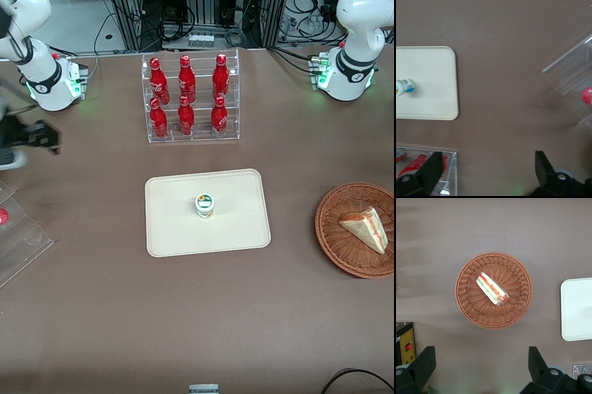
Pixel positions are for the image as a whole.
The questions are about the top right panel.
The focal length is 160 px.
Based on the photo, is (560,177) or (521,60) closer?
(560,177)

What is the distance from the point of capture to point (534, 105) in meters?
0.558

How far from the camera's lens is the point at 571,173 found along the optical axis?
59.9 centimetres

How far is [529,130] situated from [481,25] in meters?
0.405

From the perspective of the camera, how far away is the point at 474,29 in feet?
1.724

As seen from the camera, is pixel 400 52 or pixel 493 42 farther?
pixel 400 52

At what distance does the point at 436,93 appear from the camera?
58.8cm

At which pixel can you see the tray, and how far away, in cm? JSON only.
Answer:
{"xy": [440, 73], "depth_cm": 57.0}

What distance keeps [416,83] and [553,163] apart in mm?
599

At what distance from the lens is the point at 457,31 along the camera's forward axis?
53.3 cm

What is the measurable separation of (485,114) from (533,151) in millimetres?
233

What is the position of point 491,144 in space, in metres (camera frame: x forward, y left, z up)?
(0.610, 0.010, -0.180)

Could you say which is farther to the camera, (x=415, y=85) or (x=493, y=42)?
(x=415, y=85)

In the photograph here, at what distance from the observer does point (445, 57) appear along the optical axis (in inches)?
21.84

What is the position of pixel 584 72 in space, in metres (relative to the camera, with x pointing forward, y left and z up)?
(0.513, -0.303, 0.086)

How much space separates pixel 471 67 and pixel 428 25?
200 millimetres

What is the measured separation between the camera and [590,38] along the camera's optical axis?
48.9cm

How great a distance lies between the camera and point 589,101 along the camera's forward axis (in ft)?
1.300
